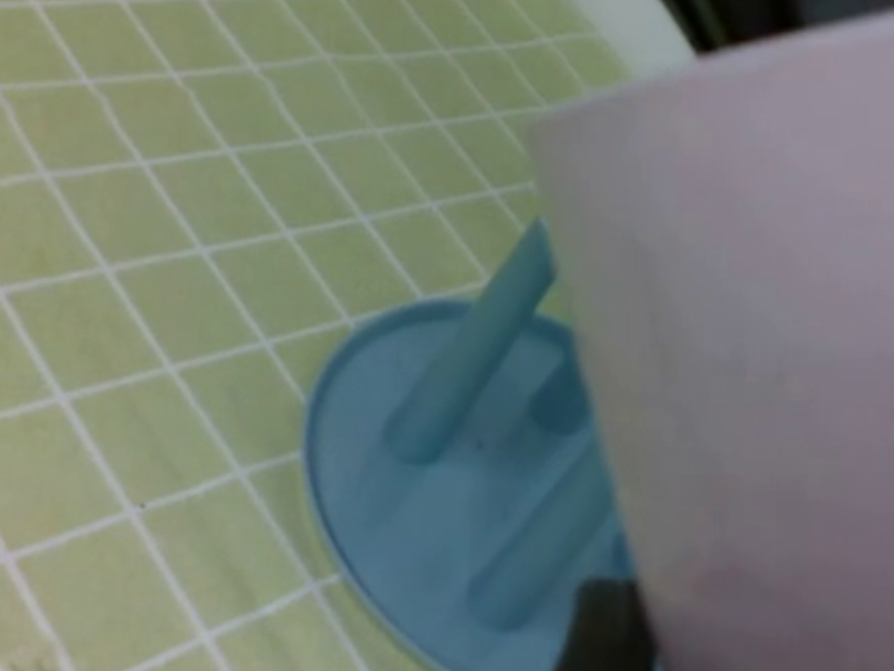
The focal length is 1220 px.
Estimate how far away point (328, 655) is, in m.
0.40
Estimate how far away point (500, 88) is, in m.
0.66
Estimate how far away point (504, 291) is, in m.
0.40
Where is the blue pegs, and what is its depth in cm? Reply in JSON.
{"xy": [478, 334], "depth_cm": 41.3}
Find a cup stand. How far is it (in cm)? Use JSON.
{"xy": [409, 517], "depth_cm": 44.0}
